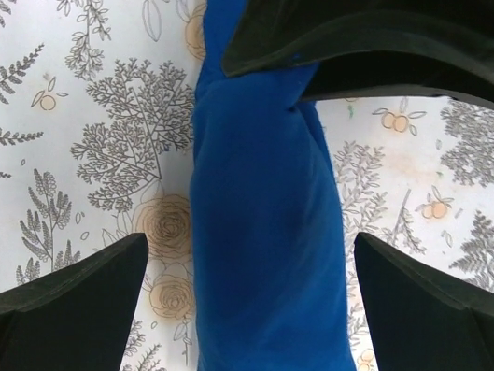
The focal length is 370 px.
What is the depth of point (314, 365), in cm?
17.3
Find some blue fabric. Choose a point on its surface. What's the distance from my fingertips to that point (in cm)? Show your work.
Where the fingertips would meet: pixel (250, 242), depth ≈ 14.9 cm
Blue fabric: pixel (268, 244), depth ≈ 15.0 cm
Ahead = object depth - fingertip depth = 15.0 - 14.9 = 0.1 cm
Right of the fingertips ≈ 0.8 cm
Down from the fingertips ≈ 0.1 cm
Total distance = sqrt(ahead^2 + right^2 + down^2) = sqrt(0.1^2 + 0.8^2 + 0.1^2) = 0.8 cm
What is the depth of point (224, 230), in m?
0.15
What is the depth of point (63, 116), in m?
0.19
